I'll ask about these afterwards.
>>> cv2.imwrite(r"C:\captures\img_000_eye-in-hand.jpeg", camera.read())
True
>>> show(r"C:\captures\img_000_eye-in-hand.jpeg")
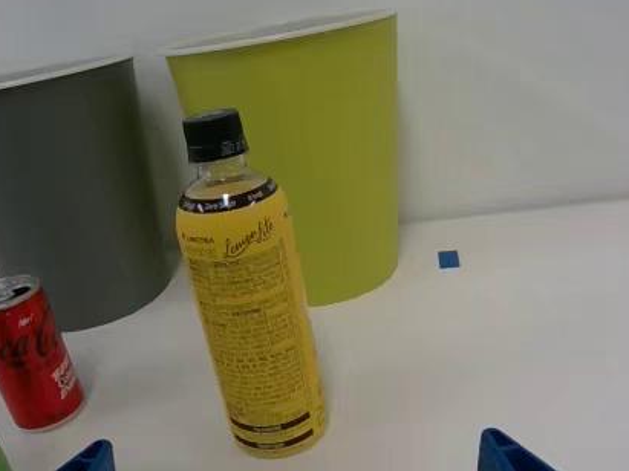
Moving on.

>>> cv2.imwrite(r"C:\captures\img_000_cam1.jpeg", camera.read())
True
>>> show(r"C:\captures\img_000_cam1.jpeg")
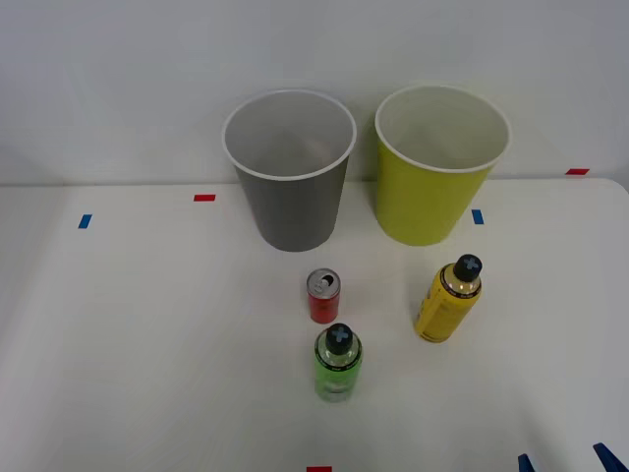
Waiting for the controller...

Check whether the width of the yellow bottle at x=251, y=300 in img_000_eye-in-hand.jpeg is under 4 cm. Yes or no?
no
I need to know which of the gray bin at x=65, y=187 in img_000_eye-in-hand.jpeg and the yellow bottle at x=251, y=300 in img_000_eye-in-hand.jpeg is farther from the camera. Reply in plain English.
Between the gray bin at x=65, y=187 in img_000_eye-in-hand.jpeg and the yellow bottle at x=251, y=300 in img_000_eye-in-hand.jpeg, the object deeper in the scene is the gray bin.
